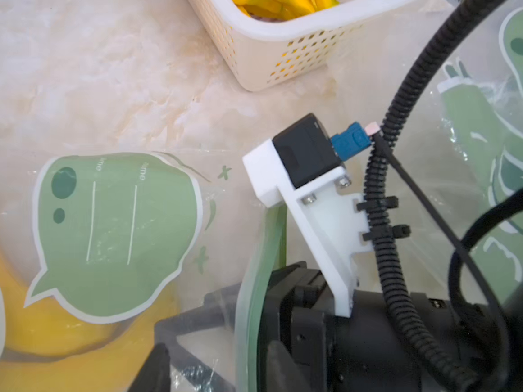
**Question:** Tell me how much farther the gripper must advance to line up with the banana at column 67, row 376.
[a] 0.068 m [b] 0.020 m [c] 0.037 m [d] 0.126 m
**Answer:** a

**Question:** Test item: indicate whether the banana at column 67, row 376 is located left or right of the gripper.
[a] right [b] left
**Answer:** b

